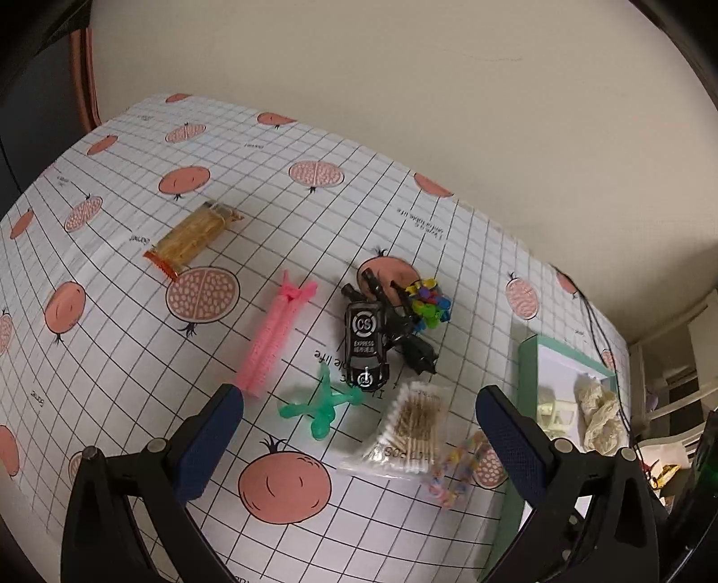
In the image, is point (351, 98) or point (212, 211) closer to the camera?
point (212, 211)

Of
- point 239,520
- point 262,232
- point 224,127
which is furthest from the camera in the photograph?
point 224,127

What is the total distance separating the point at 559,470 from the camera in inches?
2.03

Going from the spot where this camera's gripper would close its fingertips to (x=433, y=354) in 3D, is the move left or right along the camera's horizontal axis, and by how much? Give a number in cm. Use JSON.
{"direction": "right", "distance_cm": 6.4}

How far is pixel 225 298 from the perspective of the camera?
22.4cm

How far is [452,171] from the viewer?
0.39 meters

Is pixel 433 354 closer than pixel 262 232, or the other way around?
pixel 433 354

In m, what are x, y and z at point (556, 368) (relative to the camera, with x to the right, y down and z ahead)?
(0.259, 0.079, 0.287)

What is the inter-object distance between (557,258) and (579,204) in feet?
0.40

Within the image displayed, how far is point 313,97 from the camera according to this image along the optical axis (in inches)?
14.33

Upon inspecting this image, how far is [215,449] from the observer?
0.08 meters

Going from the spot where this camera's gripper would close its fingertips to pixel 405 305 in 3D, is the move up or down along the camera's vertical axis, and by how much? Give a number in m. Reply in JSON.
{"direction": "up", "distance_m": 0.037}

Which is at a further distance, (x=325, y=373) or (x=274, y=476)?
(x=325, y=373)

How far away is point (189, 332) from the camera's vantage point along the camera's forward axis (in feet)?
0.66

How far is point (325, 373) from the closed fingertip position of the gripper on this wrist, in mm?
94

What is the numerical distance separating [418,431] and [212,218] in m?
0.26

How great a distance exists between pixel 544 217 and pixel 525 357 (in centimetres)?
26.9

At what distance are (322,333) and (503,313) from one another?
0.723ft

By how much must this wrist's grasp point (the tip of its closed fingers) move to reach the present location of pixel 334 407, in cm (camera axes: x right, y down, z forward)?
(-1.9, 4.4, 7.8)

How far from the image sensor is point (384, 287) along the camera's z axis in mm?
273

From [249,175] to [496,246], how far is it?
1.154 ft

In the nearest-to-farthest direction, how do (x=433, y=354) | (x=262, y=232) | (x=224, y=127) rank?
(x=433, y=354) → (x=262, y=232) → (x=224, y=127)

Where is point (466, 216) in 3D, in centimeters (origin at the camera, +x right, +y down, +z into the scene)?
(15.9, -13.5, 37.0)

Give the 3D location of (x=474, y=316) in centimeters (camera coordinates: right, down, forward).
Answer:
(13.0, 0.9, 28.8)

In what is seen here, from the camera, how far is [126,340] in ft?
0.59

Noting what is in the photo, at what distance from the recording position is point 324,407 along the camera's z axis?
19.0cm

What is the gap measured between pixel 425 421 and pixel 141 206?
0.38 m
